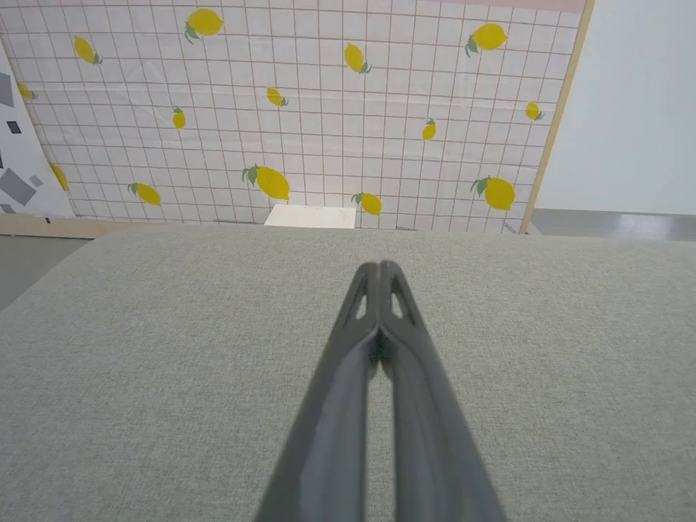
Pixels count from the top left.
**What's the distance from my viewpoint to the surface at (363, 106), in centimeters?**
81.6cm.

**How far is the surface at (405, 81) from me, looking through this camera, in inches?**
30.7in.

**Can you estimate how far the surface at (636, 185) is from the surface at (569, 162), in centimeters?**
24.9cm.

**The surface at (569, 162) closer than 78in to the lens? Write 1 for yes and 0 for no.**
1

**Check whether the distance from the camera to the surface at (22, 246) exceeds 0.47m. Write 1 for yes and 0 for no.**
1

